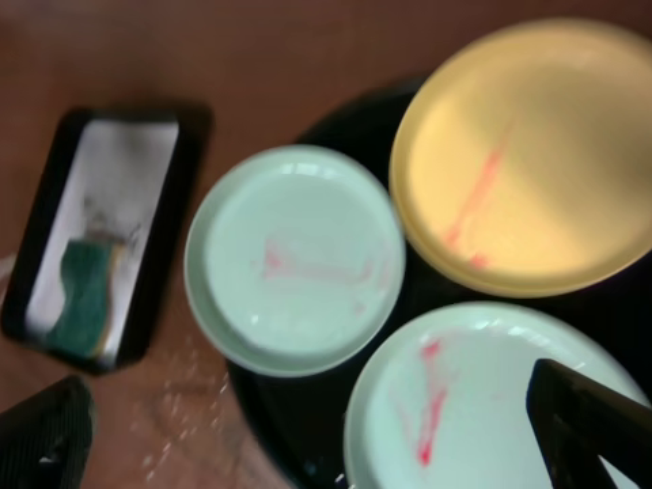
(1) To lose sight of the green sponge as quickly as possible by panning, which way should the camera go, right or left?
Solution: Right
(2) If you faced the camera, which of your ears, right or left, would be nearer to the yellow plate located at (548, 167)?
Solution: Left
